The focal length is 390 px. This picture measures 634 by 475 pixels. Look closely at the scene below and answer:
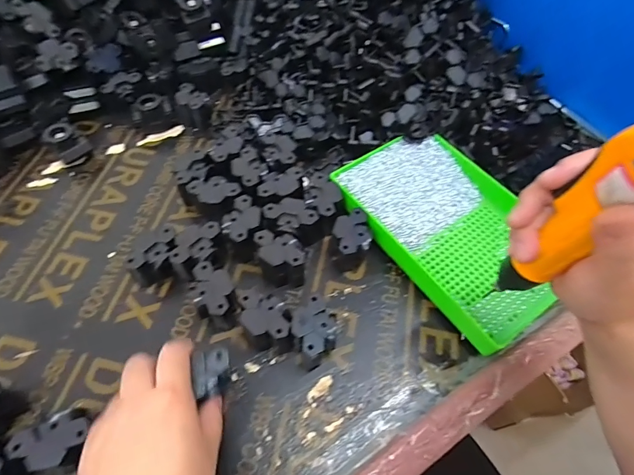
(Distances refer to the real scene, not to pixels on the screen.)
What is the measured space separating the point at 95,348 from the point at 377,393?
268mm

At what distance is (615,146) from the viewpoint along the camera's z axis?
0.627 feet

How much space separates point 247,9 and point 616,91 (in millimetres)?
496

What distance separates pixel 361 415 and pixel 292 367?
0.075 meters

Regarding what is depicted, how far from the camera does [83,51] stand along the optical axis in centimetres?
50.8

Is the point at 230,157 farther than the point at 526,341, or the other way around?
the point at 230,157

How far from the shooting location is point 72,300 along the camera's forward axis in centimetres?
39.5

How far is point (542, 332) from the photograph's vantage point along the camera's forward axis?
0.373m

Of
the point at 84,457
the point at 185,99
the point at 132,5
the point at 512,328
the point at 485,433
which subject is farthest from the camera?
the point at 485,433

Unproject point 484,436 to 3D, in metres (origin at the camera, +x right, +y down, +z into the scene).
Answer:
(0.430, 0.509, 0.998)

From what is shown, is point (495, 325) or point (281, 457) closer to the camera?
point (281, 457)

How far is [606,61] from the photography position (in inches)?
17.95

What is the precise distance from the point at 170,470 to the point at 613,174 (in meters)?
0.292

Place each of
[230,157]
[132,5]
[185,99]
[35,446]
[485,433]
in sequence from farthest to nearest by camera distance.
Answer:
[485,433], [132,5], [185,99], [230,157], [35,446]

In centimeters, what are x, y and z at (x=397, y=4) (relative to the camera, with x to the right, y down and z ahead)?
(9.8, -28.6, 47.1)

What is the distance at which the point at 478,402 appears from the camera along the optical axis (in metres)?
0.338

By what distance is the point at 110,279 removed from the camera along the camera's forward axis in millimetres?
405

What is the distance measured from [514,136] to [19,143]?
0.629m

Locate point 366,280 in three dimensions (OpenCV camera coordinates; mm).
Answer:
(53, 45, 409)

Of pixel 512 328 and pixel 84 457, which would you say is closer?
pixel 84 457

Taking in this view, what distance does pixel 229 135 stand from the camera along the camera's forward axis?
46.5 centimetres

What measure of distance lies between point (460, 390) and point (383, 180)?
229 millimetres

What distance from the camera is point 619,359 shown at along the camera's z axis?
0.852ft
